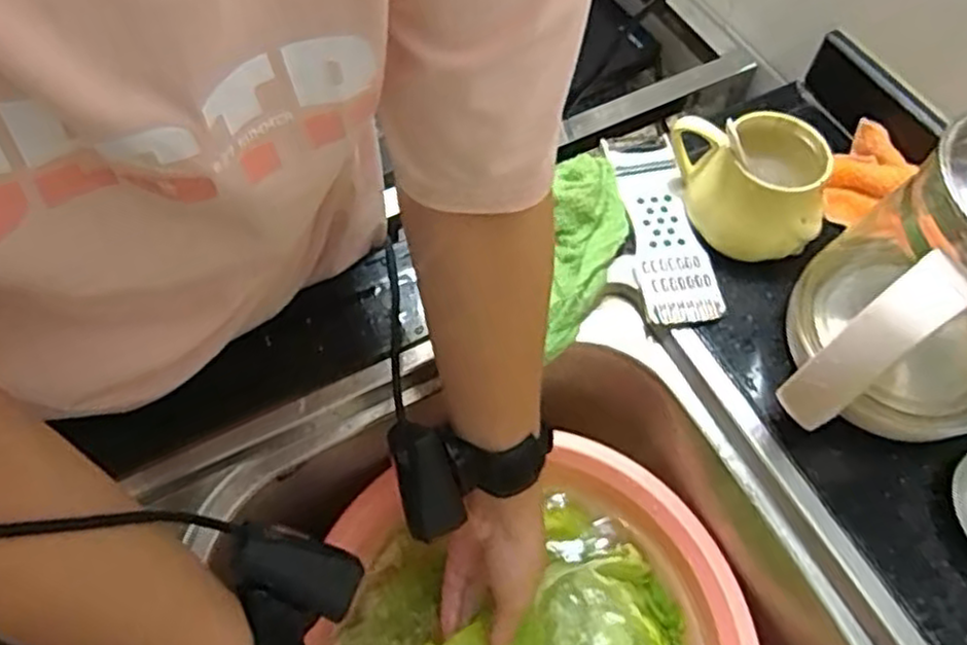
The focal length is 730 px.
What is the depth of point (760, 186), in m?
0.489
